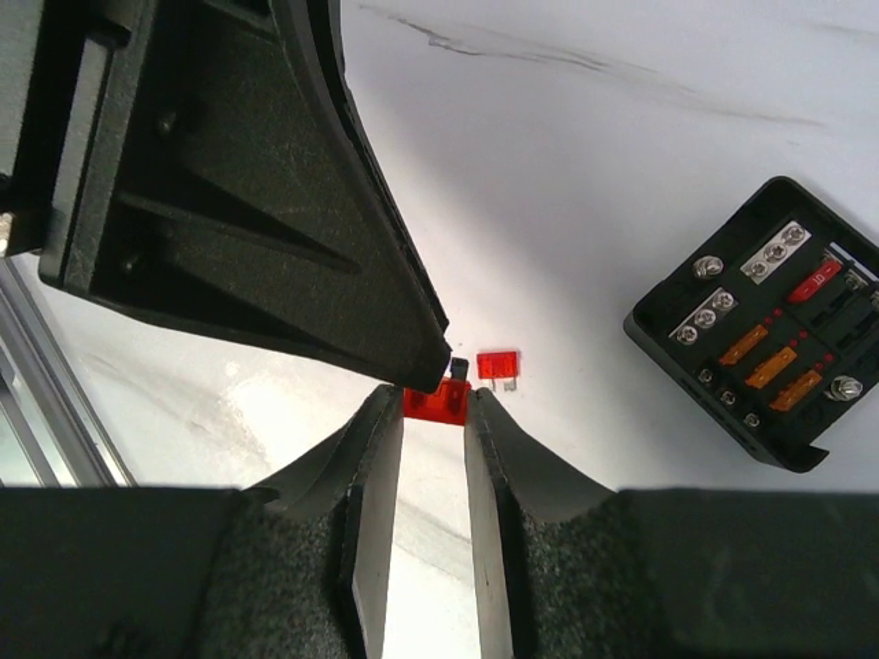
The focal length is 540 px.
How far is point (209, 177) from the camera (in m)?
0.110
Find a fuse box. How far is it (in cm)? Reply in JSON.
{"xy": [761, 326], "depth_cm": 21.4}
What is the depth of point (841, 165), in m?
0.242
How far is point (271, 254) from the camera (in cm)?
11.7
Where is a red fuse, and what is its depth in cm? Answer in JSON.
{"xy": [828, 271], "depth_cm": 20.6}
